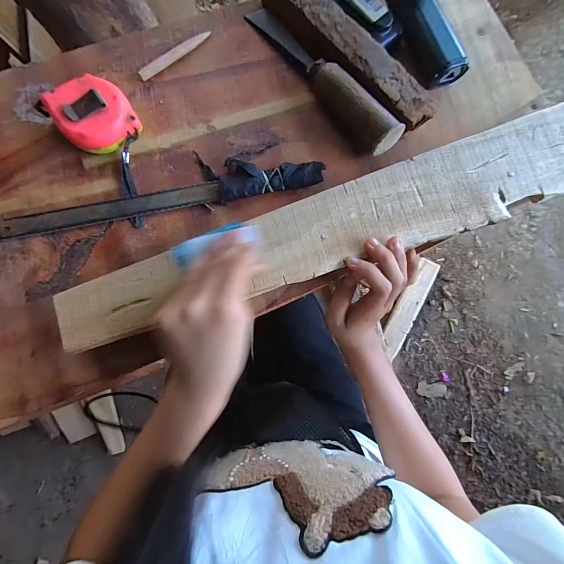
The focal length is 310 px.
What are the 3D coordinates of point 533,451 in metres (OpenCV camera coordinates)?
(0.920, 0.621, 1.133)

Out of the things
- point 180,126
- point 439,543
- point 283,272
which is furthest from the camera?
point 180,126

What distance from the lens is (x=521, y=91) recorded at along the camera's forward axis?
1.158 ft

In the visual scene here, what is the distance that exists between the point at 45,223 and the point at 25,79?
15.3 centimetres

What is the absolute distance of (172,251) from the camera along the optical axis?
0.880 feet

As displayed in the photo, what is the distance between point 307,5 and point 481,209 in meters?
0.270

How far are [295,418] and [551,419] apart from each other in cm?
129.9

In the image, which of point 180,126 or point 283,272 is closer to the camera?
point 283,272

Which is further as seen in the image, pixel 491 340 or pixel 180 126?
pixel 491 340

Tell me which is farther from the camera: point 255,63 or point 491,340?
point 491,340

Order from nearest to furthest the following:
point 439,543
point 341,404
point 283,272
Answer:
point 439,543
point 283,272
point 341,404

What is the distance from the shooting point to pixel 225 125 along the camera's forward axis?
316 mm

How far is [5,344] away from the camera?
0.266 meters

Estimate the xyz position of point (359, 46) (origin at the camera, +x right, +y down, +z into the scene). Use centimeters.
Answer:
(7.6, -23.4, 30.3)

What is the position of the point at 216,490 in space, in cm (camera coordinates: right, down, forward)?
(-5.2, 16.5, 24.3)

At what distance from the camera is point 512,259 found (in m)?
1.235

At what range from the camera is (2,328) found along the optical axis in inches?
10.52

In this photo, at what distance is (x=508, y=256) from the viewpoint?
1237 mm

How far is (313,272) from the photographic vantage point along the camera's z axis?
0.913 feet

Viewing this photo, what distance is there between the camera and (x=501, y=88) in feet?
1.160

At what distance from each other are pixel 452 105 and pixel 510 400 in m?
1.229

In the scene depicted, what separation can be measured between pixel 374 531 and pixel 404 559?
0.020 meters

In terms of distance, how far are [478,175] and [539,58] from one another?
1.592 metres
